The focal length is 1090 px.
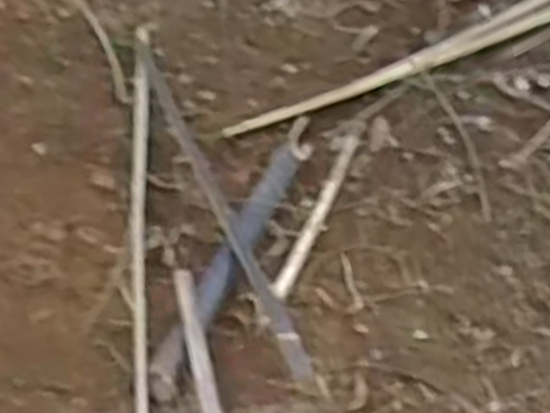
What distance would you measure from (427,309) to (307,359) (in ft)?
0.443

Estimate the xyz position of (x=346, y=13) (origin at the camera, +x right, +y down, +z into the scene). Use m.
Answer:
(0.080, -0.216, 1.236)

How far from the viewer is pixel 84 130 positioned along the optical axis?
114.6 cm

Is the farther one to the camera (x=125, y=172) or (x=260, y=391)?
(x=125, y=172)

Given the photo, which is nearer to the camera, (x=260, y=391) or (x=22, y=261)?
(x=260, y=391)

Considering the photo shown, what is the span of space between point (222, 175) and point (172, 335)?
0.189 meters

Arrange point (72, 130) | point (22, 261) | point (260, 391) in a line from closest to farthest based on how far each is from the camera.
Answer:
point (260, 391) < point (22, 261) < point (72, 130)

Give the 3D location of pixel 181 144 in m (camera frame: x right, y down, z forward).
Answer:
(-0.093, -0.062, 1.097)

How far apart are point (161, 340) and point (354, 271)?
0.195 meters

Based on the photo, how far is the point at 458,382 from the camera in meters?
0.932

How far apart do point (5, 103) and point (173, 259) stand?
28.8 cm

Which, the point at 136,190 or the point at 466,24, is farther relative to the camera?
the point at 466,24

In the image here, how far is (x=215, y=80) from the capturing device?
1.180 meters

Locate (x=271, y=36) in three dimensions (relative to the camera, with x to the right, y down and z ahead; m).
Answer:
(-0.003, -0.187, 1.223)

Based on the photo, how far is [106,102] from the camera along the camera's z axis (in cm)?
116.9

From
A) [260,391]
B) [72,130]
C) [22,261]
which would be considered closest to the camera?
[260,391]

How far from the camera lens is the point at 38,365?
972 millimetres

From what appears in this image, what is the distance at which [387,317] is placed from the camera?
0.981m

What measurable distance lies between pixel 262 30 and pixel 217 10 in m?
0.061

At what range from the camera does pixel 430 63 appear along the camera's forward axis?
114.7cm

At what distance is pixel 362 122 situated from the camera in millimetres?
1122

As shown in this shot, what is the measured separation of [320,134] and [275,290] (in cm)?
19.1

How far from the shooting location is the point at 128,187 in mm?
1093
